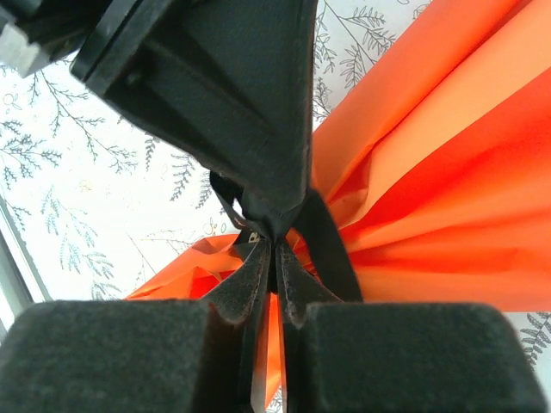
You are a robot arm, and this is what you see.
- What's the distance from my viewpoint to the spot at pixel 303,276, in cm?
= 10.1
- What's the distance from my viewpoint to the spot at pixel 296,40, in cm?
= 9.1
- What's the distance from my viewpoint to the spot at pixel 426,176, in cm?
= 16.5
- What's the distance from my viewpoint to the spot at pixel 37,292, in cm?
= 24.6
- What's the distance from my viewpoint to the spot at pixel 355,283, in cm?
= 15.6
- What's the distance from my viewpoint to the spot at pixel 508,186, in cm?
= 15.0
